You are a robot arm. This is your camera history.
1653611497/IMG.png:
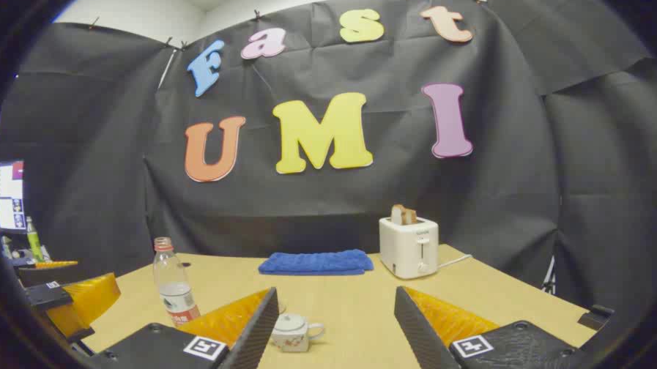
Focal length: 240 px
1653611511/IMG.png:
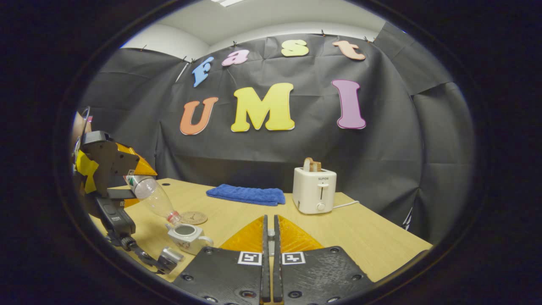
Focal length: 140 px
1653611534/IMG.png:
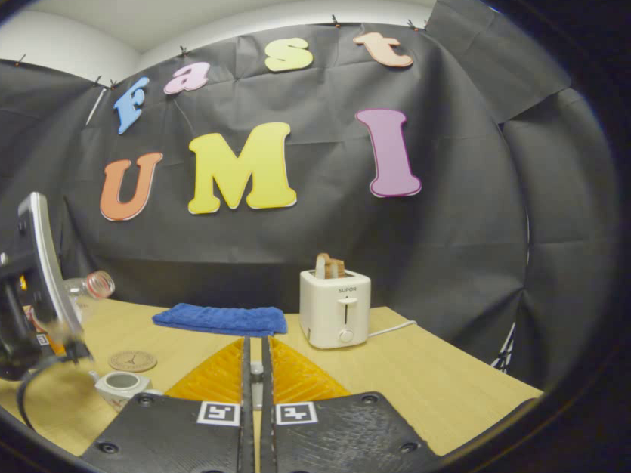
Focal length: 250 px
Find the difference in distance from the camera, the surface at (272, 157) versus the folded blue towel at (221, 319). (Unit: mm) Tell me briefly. 106 mm more distance.
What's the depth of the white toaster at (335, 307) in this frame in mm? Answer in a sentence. I'd say 442 mm.
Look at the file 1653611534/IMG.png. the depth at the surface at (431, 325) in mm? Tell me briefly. Somewhere near 638 mm.
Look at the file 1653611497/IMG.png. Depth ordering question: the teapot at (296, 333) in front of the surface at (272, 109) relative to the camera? yep
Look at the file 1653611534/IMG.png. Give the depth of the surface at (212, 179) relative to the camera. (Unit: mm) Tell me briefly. Looks like 713 mm.
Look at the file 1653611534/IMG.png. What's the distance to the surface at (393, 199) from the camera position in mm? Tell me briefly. 652 mm or so.
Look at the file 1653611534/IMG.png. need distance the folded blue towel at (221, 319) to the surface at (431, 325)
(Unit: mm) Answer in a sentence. I'd say 626 mm.
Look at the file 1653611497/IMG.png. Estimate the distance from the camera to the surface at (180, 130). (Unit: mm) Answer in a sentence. I'd estimate 985 mm.
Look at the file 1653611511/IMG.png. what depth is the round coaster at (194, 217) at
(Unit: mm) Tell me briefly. Roughly 322 mm.
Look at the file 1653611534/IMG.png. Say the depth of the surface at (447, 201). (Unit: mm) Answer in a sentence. That's 632 mm.
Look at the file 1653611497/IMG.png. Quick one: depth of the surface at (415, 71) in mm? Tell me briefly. Depth: 769 mm.
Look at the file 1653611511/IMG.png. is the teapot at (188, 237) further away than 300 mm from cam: nope
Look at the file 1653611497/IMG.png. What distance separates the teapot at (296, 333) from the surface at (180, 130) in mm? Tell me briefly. Around 1144 mm, point to point.
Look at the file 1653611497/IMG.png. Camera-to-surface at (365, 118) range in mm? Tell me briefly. 809 mm from the camera.
